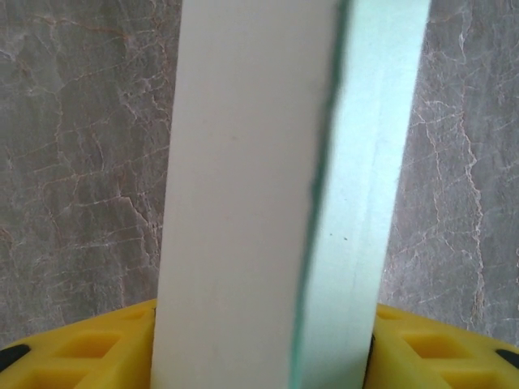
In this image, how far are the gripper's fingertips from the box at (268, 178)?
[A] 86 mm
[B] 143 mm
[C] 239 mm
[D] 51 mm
D
